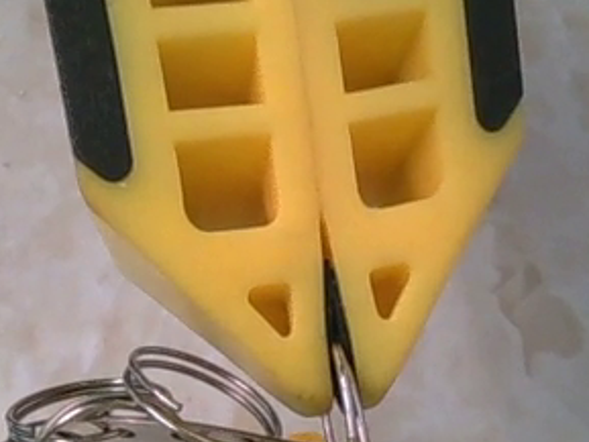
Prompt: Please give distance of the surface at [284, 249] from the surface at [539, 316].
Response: 230 mm.

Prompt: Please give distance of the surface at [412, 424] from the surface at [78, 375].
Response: 119 mm.

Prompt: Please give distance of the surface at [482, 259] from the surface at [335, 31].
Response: 233 mm.

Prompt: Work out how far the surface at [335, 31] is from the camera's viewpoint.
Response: 90 mm.

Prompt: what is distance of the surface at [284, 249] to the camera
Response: 89 mm.

